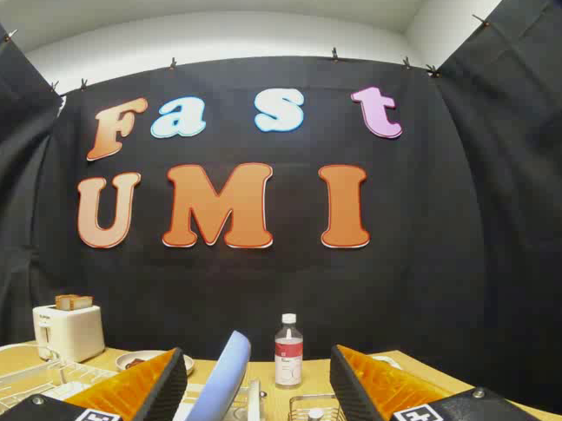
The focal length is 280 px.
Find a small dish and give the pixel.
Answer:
[139,359]

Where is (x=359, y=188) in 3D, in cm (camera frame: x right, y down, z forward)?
(25.5, -8.4, 90.3)

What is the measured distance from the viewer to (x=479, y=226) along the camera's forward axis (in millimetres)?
854

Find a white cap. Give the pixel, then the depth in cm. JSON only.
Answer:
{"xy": [288, 319], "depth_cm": 52.8}

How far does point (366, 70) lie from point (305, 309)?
44.48 inches

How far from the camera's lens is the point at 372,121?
0.99 m

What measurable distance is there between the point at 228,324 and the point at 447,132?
1.13 metres

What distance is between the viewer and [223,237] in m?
0.85

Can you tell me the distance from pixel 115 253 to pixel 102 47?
1514 millimetres

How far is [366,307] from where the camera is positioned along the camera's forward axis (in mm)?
790

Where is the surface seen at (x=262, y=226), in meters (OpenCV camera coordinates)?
(-0.055, 0.057, 0.857)

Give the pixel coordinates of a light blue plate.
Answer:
(218, 391)

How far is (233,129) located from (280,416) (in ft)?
3.14

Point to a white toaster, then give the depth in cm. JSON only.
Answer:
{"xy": [68, 330], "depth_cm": 45.1}

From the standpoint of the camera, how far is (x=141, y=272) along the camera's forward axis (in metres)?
0.81

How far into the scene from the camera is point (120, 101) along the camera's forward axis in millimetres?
1016

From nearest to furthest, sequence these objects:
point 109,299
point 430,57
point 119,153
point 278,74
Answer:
point 109,299
point 119,153
point 278,74
point 430,57

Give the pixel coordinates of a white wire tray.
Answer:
(26, 380)

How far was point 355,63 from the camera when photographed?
1.09 meters

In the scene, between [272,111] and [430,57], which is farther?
[430,57]

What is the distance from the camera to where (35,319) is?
16.57 inches
